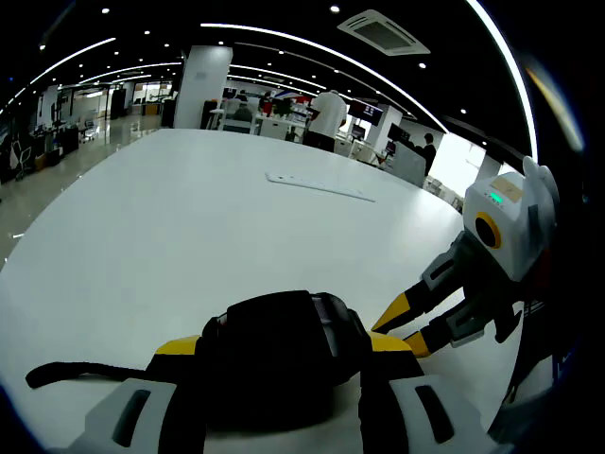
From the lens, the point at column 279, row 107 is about 3397 mm away.
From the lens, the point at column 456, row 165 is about 4060 mm away.
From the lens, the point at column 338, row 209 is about 375 mm away.
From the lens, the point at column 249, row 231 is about 245 mm away.
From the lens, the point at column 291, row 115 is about 3575 mm away.
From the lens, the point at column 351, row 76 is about 3986 mm away.
